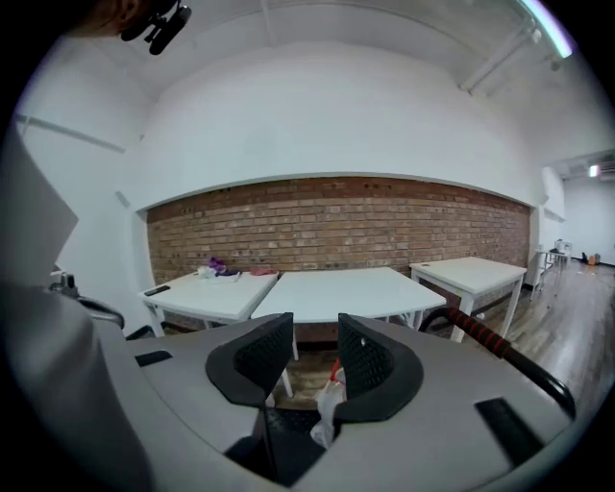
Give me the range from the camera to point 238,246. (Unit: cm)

106.6 cm.

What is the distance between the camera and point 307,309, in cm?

53.7 cm.

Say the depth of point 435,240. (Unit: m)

1.011 m.

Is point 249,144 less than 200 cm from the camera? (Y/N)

Y.

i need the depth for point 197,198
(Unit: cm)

103.7 cm.

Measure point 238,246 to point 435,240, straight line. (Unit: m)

1.609 m.

